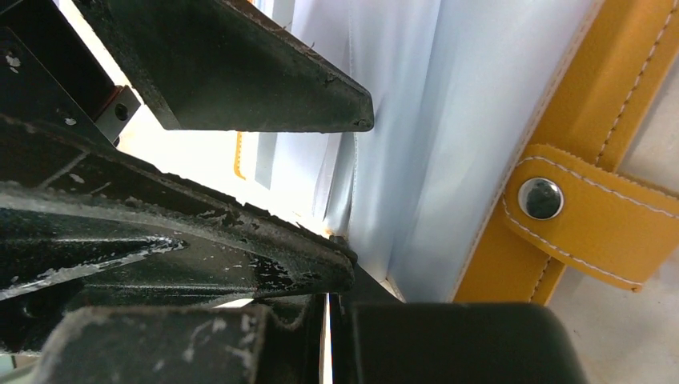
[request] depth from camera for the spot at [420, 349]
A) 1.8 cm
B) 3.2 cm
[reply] B
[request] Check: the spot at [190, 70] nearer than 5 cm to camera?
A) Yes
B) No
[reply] B
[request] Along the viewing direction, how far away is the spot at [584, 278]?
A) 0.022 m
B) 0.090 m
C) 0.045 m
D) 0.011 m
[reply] B
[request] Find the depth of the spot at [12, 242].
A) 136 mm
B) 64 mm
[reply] B
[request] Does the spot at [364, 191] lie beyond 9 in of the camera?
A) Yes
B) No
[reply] B
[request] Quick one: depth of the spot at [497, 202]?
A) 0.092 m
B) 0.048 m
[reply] A
